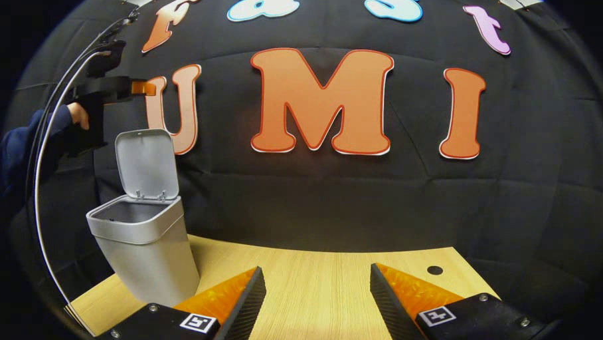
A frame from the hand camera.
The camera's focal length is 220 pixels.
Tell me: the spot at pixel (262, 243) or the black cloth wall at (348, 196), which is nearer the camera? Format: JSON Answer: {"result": "black cloth wall at (348, 196)"}
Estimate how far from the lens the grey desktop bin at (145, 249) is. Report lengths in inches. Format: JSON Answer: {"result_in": 11.7}
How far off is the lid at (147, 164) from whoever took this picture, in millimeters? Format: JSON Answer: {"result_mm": 435}
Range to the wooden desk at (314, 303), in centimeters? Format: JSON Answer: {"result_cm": 43.1}
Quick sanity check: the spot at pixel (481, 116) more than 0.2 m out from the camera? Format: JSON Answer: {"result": true}
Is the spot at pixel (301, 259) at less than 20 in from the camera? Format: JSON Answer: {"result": false}
